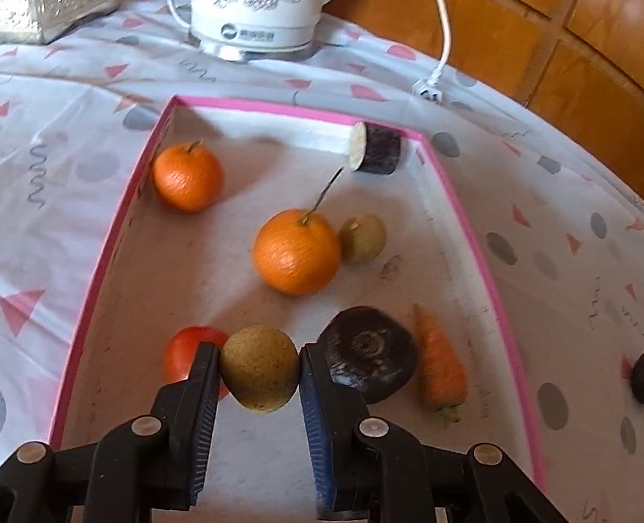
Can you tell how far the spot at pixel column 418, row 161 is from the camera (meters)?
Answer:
Roughly 0.271m from the viewpoint.
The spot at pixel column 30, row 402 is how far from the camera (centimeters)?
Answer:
Maybe 11.5cm.
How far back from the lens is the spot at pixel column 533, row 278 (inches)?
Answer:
It's about 10.1in away.
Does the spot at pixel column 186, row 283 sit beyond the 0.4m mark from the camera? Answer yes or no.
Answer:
no
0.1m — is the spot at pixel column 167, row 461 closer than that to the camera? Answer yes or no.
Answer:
yes
